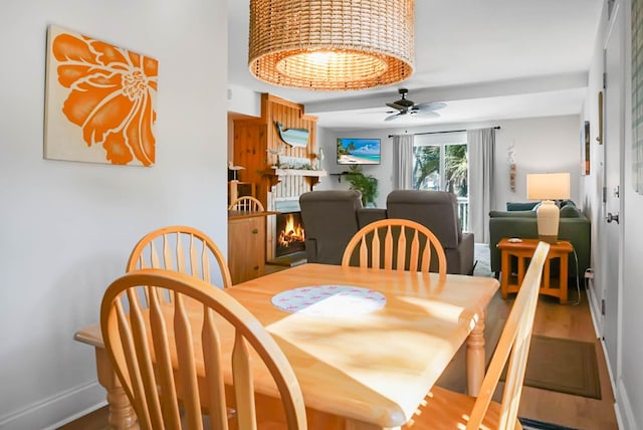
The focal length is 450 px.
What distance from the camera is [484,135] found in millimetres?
7984

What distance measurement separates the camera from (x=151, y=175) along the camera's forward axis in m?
2.38

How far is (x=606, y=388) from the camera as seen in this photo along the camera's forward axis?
228 centimetres

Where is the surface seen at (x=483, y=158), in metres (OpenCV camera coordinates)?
(2.91, -1.02, 8.00)

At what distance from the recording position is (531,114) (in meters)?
7.31

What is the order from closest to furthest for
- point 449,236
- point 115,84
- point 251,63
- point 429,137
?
1. point 251,63
2. point 115,84
3. point 449,236
4. point 429,137

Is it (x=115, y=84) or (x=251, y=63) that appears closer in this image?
(x=251, y=63)

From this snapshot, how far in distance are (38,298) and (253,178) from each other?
479 centimetres

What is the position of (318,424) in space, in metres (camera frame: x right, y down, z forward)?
(0.00, 0.39, 0.84)

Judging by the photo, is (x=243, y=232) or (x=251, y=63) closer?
(x=251, y=63)

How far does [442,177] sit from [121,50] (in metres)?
7.25

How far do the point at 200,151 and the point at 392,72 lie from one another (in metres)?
1.44

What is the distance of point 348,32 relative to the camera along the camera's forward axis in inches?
49.8

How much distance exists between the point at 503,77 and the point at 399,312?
201 inches

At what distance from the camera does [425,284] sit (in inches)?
65.9

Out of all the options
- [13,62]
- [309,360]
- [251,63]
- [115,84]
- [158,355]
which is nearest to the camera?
[158,355]

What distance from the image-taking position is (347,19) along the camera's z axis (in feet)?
4.15

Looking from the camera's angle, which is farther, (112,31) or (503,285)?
(503,285)

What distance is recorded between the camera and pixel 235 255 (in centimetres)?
412

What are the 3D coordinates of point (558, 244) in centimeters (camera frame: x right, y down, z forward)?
(220, 28, 414)

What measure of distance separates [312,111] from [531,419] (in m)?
5.89

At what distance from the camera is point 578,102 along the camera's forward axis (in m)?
6.30

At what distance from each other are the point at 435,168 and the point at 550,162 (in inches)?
78.5
